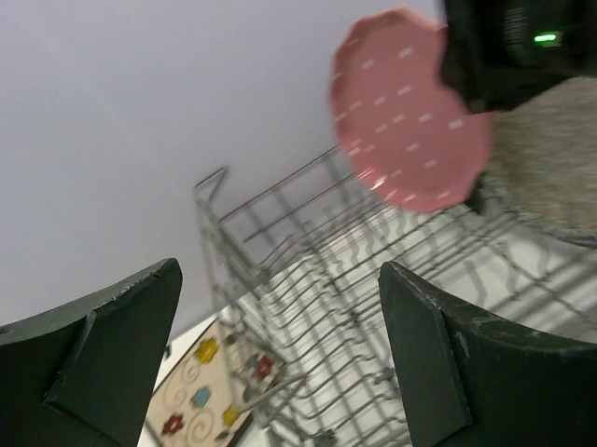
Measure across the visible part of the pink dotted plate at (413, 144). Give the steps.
Actual size ≈ 19.3 cm
Edges: (356, 22), (454, 204)
Size in the image = √((454 − 356)² + (204 − 22)²) = 207 px
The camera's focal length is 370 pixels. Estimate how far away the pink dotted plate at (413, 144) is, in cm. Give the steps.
Depth = focal length × actual size / size in the image = 370 × 19.3 / 207 = 34.5 cm
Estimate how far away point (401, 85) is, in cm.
34.9
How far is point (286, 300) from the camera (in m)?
0.66
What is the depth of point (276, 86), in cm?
57.5
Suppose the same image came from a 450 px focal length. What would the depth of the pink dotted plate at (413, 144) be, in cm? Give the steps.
Depth = focal length × actual size / size in the image = 450 × 19.3 / 207 = 42.0 cm
